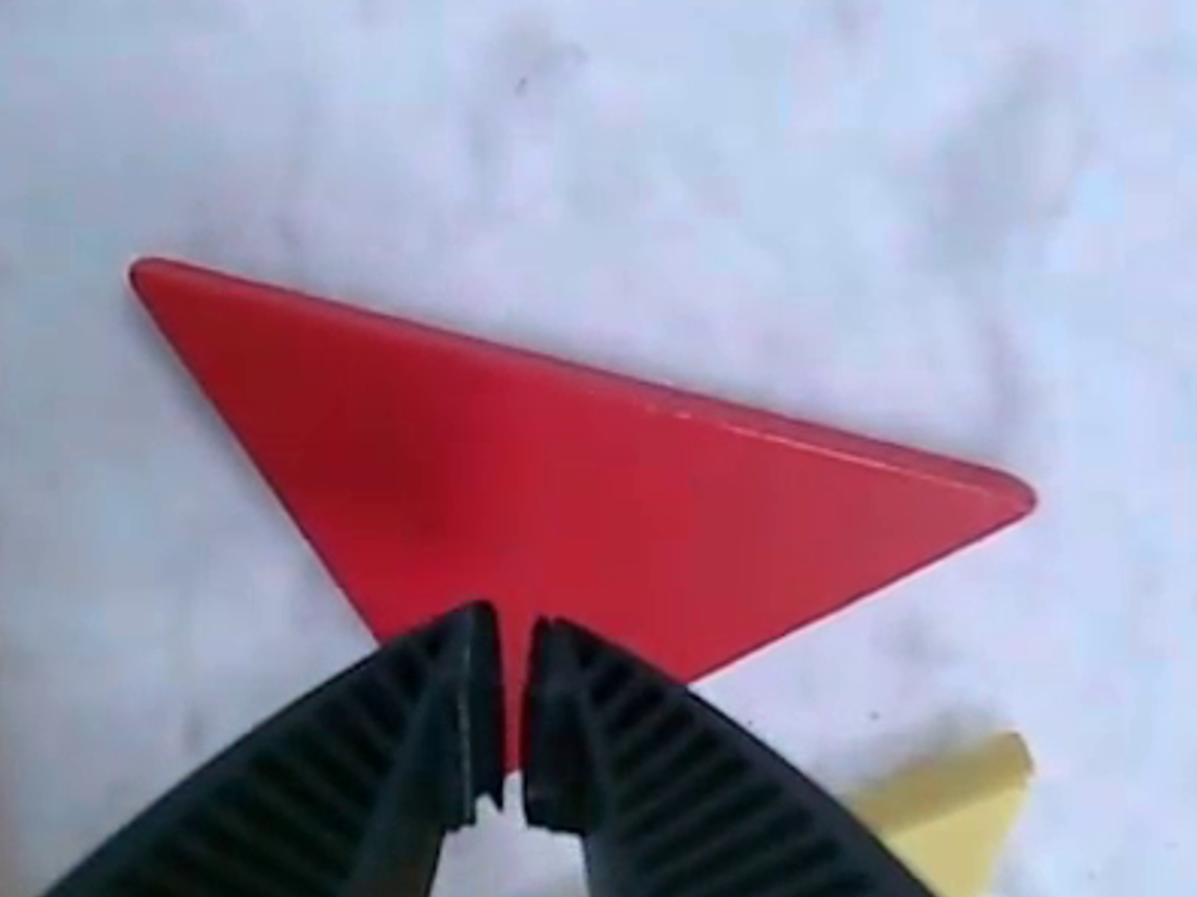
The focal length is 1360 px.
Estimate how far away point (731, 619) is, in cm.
14.4
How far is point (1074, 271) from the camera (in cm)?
13.7
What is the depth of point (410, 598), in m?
0.145
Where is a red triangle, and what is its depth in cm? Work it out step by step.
Location: (574, 471)
Opposite edges: (509, 680), (587, 368)
Size in pixels = sqrt((587 - 509)^2 + (680 - 368)^2) = 322 px
Physical size ≈ 3.5 cm
Distance from the camera = focal length * physical size / size in pixels = 1360 * 3.5 / 322 = 14.8 cm
